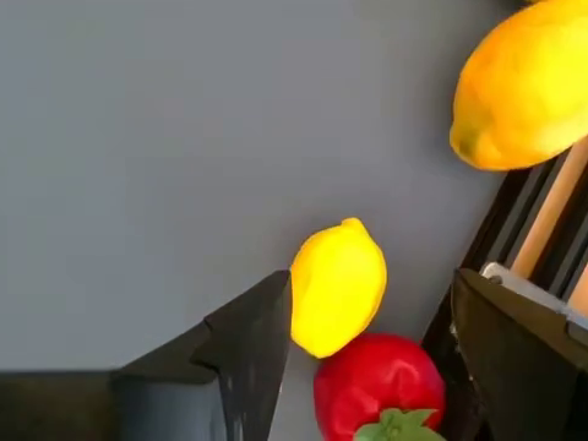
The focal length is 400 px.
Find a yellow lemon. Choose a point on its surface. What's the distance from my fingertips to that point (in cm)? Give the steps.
Where the fingertips would meet: at (378, 287), depth ≈ 10.9 cm
Yellow lemon: at (338, 267), depth ≈ 19.2 cm
Ahead = object depth − fingertip depth = 19.2 − 10.9 = 8.3 cm
Right of the fingertips ≈ -1.1 cm
Down from the fingertips ≈ 0.5 cm
Total distance = √(ahead² + right² + down²) = √(8.3² + (-1.1)² + 0.5²) = 8.4 cm
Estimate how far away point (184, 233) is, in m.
0.210
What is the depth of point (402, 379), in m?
0.197
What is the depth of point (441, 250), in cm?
24.9
